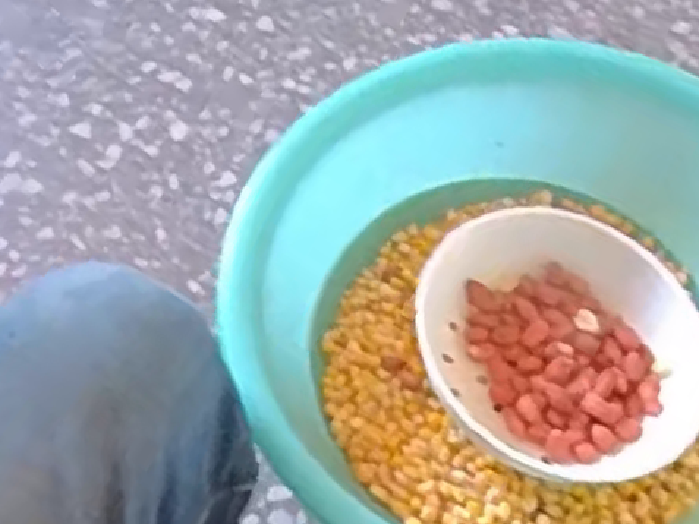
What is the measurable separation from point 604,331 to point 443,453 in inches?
4.61

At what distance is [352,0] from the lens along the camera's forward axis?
108.0cm

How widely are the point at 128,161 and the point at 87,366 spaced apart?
59.9cm

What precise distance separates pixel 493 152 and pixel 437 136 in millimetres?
46

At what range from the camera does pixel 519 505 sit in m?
0.52

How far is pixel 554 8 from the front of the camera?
108.6 cm

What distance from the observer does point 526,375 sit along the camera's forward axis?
21.78 inches

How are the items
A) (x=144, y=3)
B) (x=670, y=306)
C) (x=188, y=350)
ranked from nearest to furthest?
(x=188, y=350) → (x=670, y=306) → (x=144, y=3)

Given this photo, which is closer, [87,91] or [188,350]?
[188,350]

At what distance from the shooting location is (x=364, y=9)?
3.530 ft

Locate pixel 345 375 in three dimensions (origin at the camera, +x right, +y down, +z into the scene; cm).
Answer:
(-0.2, 6.5, 57.2)

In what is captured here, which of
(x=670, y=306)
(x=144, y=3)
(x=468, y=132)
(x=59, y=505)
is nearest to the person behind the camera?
(x=59, y=505)

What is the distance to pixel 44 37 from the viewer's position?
101.1cm

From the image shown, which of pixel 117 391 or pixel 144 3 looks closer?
pixel 117 391

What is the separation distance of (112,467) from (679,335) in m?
0.33

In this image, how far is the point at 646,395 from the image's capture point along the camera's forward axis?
0.55 m

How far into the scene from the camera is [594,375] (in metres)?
0.55

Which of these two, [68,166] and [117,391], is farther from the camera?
[68,166]

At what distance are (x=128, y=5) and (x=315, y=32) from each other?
0.20 meters

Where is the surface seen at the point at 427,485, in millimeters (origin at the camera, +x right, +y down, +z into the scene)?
(41, 119, 530)

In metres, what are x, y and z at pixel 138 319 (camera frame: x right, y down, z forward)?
(-0.082, 0.023, 0.394)

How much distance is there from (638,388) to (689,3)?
2.273 ft

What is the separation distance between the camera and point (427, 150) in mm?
622
